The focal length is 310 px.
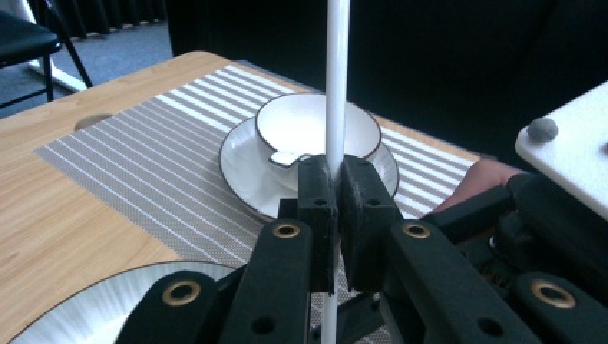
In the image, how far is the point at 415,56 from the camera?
115.1 cm

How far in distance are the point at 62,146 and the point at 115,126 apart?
2.23 inches

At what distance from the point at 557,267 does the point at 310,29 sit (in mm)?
1365

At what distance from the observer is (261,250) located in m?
0.066

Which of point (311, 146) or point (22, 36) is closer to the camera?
point (311, 146)

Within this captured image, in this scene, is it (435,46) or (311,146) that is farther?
(435,46)

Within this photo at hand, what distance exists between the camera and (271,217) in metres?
0.250

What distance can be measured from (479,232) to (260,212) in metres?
0.162

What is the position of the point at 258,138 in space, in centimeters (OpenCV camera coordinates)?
(-3.8, -2.9, 26.1)

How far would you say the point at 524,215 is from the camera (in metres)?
0.116

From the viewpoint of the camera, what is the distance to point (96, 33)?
193.1 cm

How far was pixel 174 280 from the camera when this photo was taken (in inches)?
2.32

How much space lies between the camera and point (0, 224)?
0.823 ft

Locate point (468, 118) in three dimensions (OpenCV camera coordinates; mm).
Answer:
(624, -208, 1181)

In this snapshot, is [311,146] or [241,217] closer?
[241,217]

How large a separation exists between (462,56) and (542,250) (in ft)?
3.762

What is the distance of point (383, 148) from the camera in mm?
335

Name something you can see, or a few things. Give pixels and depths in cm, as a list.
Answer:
- thin white stick (337, 86): 9.4 cm
- placemat (158, 158): 33.1 cm
